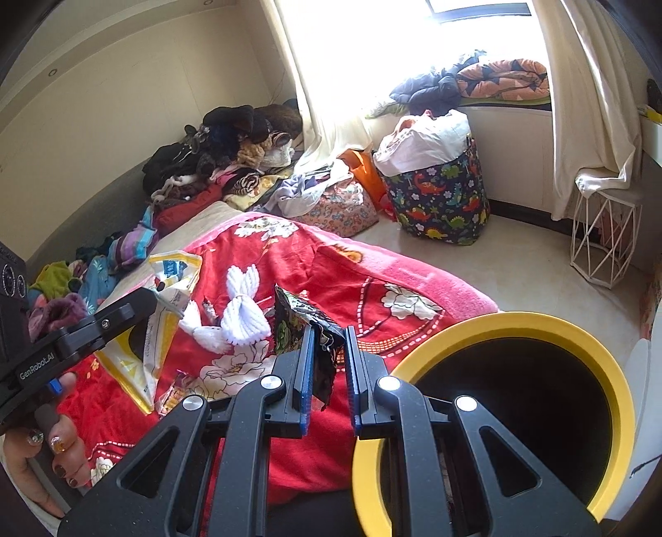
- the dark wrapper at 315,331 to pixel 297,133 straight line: 187.4 centimetres
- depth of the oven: Not in frame
